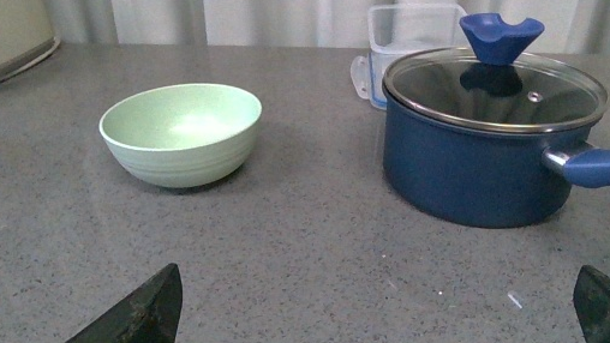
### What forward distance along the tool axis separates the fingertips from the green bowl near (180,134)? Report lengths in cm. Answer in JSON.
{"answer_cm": 34.0}

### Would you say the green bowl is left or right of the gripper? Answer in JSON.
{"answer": "left"}

